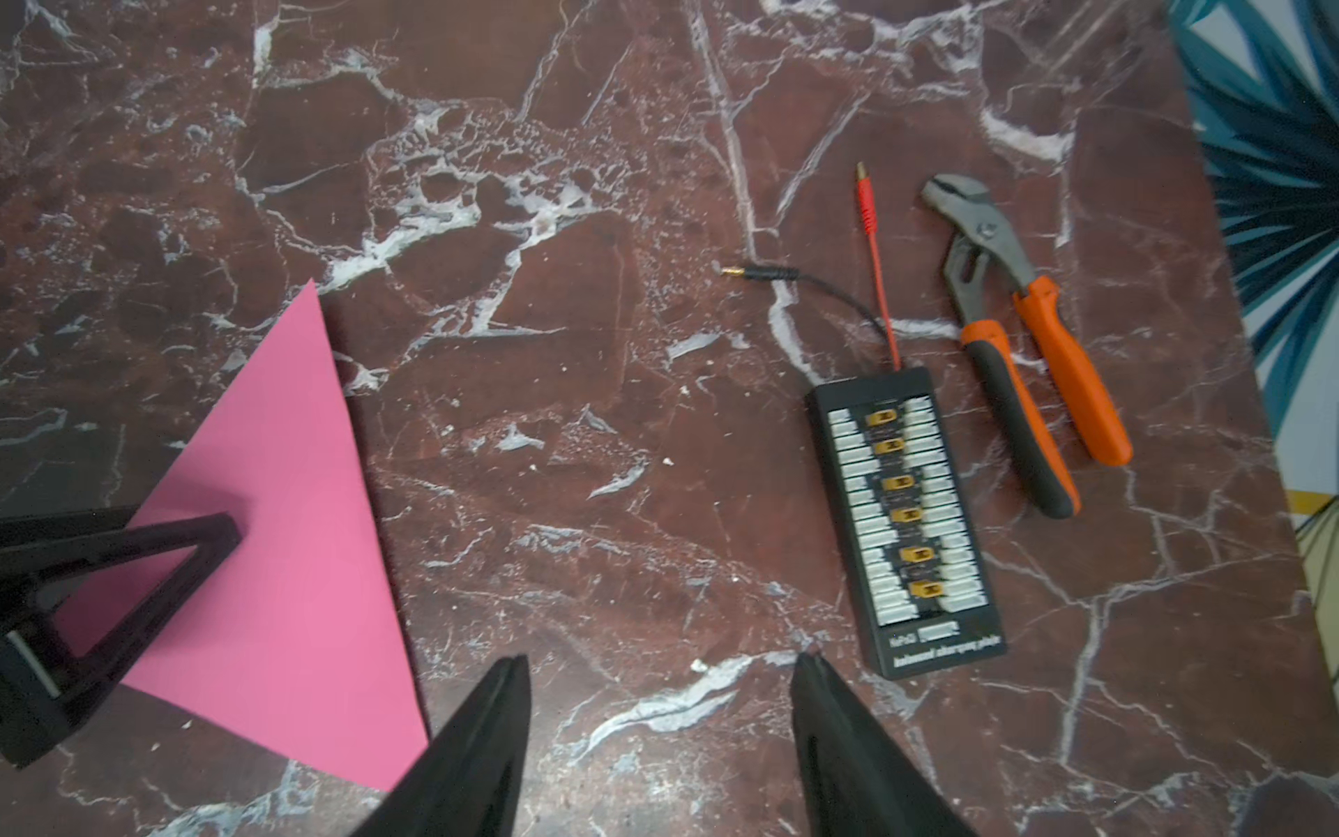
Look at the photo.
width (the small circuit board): 70 mm.
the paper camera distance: 237 mm.
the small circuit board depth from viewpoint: 240 mm.
